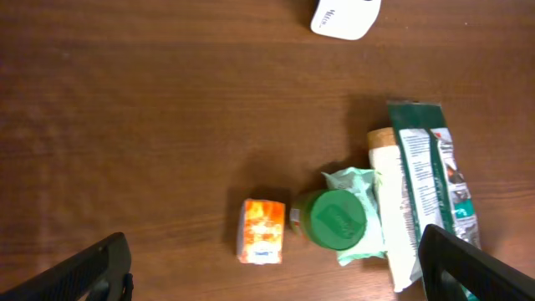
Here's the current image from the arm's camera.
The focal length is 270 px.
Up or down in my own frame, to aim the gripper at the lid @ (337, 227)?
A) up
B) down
B
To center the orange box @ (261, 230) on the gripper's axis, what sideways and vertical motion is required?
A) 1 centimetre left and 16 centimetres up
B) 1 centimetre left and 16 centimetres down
B
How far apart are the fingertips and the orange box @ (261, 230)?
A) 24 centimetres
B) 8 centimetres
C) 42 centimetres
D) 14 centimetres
A
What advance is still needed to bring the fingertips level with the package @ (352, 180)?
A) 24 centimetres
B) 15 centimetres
A
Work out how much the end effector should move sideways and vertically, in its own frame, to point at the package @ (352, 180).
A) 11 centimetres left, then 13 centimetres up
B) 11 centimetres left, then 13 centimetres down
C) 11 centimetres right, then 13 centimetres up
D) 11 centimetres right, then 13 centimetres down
D
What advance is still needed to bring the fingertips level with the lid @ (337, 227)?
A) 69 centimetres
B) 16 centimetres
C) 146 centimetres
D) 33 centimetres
B
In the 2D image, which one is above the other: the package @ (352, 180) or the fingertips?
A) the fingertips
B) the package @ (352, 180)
B
